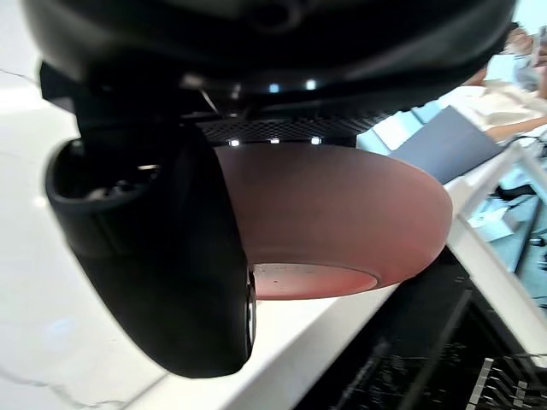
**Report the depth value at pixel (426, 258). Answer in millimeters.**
Looks like 93 millimeters.

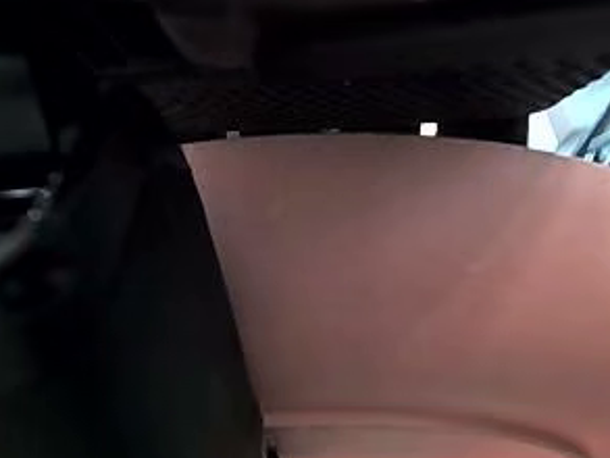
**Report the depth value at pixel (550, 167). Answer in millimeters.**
Looks like 81 millimeters.

